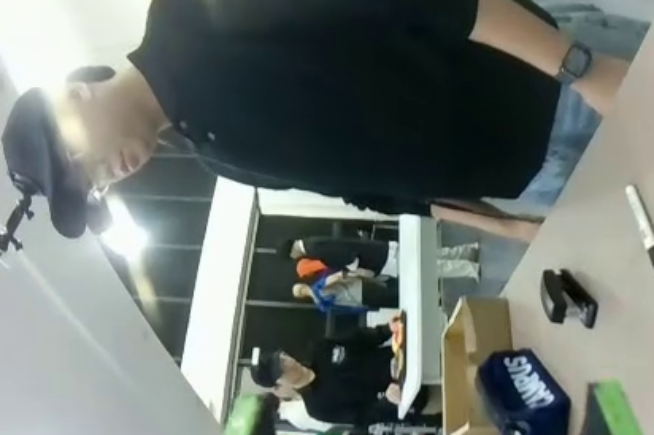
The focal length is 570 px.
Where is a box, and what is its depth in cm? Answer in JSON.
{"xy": [477, 334], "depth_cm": 95.9}
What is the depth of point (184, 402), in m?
4.698
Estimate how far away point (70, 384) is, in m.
2.688
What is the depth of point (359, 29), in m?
0.717
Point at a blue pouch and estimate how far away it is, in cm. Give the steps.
Location: (526, 402)
Edge pixels: (488, 414), (565, 394)
Apparent size = √((565 − 488)² + (414 − 394)²) = 80 px
Actual size ≈ 10.6 cm
Distance = focal length × actual size / apparent size = 570 × 10.6 / 80 = 75.5 cm
